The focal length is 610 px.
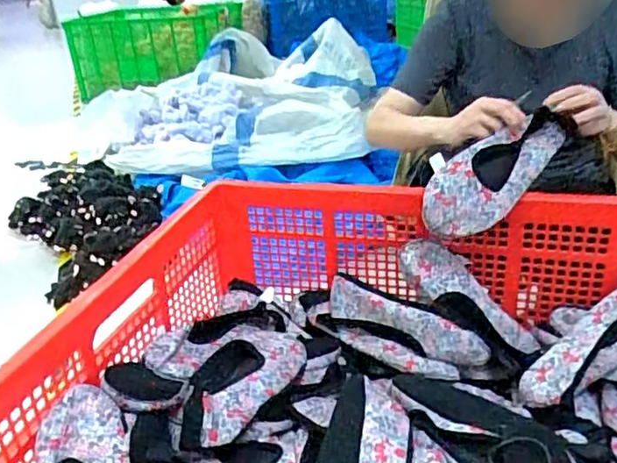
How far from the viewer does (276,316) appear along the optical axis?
40.47 inches

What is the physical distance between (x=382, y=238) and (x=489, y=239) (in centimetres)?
16.4

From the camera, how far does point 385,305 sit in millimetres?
935

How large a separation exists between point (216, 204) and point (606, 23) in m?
0.877

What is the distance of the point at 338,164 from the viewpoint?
2271mm

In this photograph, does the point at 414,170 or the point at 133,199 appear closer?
the point at 414,170

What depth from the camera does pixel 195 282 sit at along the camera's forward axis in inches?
38.79

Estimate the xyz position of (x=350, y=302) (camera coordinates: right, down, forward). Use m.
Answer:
(0.067, 0.113, 0.976)

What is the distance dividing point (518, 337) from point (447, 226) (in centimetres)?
22.3

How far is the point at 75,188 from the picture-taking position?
7.176ft

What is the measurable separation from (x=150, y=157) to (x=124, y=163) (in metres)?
0.114

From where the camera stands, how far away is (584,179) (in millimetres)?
1232

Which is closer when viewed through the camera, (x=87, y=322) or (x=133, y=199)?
(x=87, y=322)

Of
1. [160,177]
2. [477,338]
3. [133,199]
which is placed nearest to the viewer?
[477,338]

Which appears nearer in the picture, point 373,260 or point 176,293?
point 176,293

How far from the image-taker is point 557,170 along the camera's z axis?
1173 mm

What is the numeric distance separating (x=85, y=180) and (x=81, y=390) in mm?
1673

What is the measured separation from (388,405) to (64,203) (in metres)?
1.768

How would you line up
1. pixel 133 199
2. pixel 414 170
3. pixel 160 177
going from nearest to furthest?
1. pixel 414 170
2. pixel 133 199
3. pixel 160 177

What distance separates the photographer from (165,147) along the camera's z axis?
8.789 feet

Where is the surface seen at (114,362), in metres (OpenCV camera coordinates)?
(-0.253, 0.171, 0.789)

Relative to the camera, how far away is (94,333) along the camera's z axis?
0.737 metres

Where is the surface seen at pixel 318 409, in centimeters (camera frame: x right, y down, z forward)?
(1.3, 23.6, 81.1)
